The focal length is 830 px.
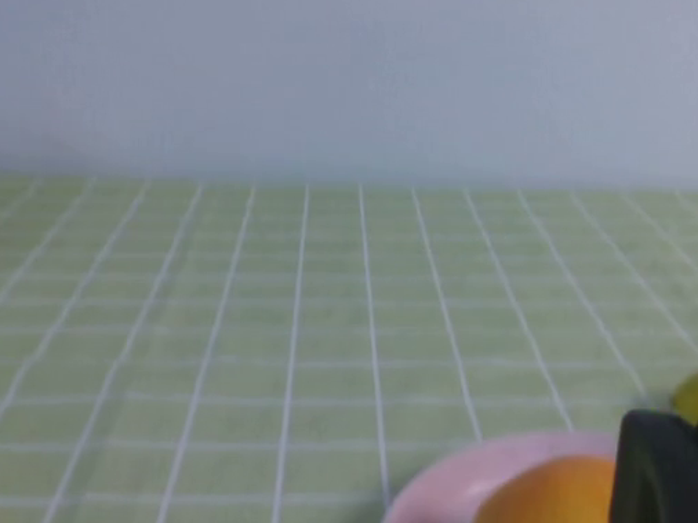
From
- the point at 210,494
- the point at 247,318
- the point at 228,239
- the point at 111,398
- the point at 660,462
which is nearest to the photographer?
the point at 660,462

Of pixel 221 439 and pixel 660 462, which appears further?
pixel 221 439

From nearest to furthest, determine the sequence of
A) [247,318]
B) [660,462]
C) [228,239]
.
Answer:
[660,462] < [247,318] < [228,239]

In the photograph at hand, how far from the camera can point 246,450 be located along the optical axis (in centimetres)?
40.7

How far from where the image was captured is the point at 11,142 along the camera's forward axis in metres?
0.766

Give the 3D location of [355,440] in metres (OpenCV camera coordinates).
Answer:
(0.003, 0.090, 0.415)

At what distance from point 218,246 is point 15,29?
257 mm

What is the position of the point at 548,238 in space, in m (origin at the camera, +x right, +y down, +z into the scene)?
(0.161, -0.019, 0.671)

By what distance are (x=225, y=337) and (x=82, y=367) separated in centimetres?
8.5

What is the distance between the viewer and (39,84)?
2.416ft

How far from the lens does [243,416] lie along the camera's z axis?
0.435m

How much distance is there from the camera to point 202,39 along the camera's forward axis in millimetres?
713

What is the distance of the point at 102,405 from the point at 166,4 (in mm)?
384

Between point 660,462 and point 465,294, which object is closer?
point 660,462

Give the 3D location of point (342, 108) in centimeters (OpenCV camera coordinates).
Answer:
(-0.5, -13.5, 74.3)

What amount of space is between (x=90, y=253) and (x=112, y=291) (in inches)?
2.92

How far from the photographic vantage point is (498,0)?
69.4 centimetres

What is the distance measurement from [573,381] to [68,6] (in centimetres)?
50.7

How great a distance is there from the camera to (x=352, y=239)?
666 mm

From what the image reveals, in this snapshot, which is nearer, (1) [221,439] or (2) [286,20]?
(1) [221,439]

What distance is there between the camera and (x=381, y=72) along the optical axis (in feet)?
2.377

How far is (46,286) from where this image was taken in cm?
58.0
